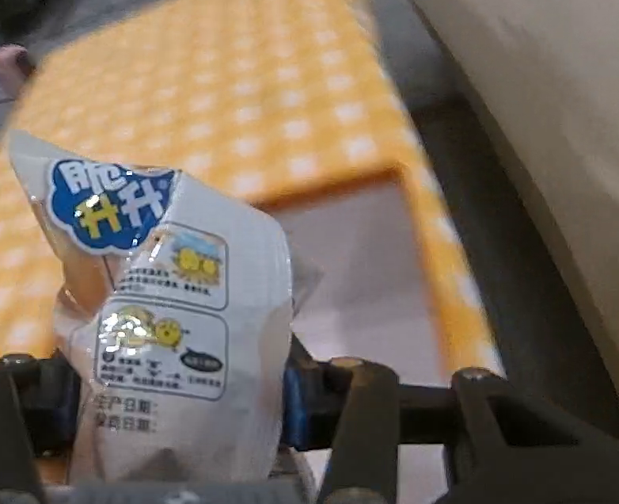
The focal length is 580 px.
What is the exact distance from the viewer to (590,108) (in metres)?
0.546

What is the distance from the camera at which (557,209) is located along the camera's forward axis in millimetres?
603

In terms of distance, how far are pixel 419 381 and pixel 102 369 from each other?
29.7 cm

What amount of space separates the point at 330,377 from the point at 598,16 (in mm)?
652

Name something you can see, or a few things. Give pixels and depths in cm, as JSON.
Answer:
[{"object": "blue logo", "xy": [111, 204], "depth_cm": 12.5}]

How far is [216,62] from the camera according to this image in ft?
2.543

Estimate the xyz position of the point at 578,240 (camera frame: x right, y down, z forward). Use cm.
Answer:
(27.7, -0.5, 56.4)

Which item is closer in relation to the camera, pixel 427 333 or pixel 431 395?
pixel 431 395

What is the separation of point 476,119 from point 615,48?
64.1 cm

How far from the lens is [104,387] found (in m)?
0.098

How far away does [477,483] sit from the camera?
0.204ft

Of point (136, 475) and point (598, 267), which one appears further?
point (598, 267)

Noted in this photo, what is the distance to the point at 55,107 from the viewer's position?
2.818ft

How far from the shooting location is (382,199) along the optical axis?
36.9 cm

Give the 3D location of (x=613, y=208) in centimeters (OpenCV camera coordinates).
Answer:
(28.7, -3.1, 50.2)

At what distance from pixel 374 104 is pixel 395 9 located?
3.908 ft

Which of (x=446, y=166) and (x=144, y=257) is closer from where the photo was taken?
(x=144, y=257)

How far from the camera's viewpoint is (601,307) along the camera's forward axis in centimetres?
52.5
